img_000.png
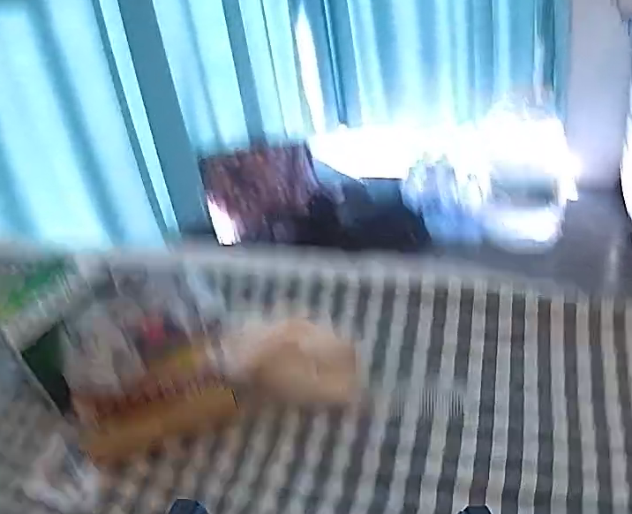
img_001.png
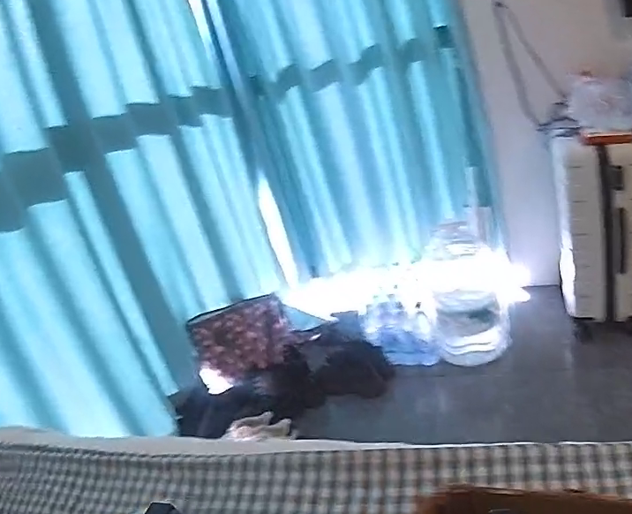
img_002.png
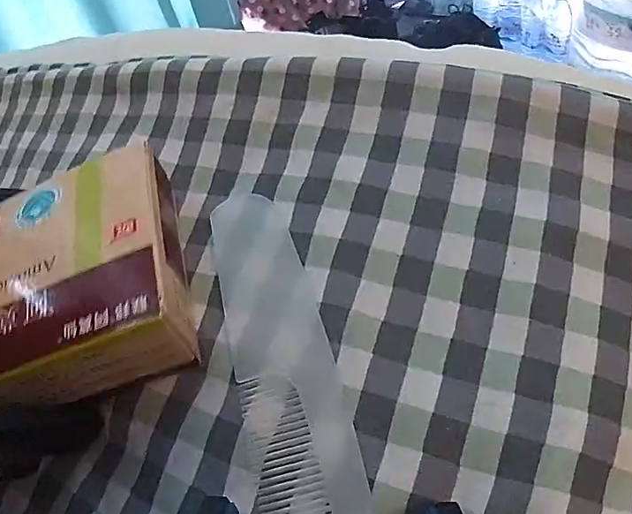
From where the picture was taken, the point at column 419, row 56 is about 0.19 m away.
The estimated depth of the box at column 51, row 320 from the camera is 0.13 m.
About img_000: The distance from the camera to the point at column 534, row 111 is 1.35 m.
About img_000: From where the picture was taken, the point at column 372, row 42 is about 1.89 m away.
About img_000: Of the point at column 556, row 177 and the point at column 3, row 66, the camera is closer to the point at column 3, row 66.
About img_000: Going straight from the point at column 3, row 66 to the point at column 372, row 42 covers 1.35 m.
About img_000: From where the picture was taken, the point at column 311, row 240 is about 1.46 m away.
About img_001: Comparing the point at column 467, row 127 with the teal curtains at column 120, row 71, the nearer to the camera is the teal curtains at column 120, row 71.
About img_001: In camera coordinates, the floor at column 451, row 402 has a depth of 1.52 m.
